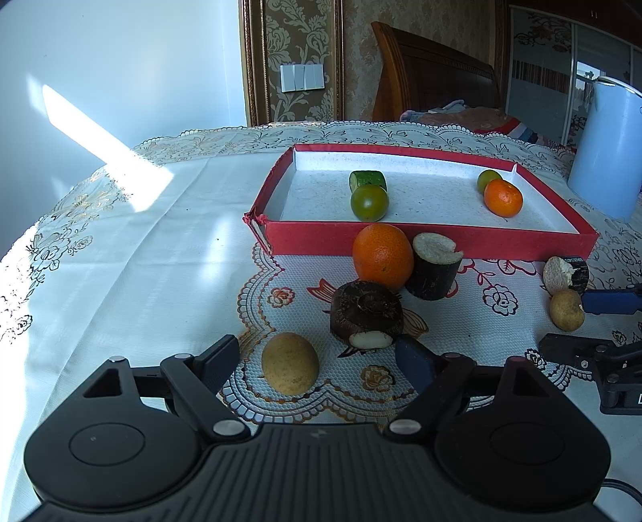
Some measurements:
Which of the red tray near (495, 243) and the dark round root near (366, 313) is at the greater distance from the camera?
Ranking the red tray near (495, 243) and the dark round root near (366, 313) by depth, the farther comes out as the red tray.

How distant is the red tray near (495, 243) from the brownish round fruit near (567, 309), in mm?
The direct distance between the brownish round fruit near (567, 309) and the red tray near (495, 243) works out to 79 millimeters.

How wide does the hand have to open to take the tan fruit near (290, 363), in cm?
A gripper closing on the tan fruit near (290, 363) needs an opening of about 2.7 centimeters.

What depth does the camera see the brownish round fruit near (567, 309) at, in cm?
From the viewpoint of this photo, the brownish round fruit near (567, 309) is 15.0 centimeters away.

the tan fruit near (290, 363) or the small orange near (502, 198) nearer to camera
Looking at the tan fruit near (290, 363) and the small orange near (502, 198), what sits nearer the lens is the tan fruit.

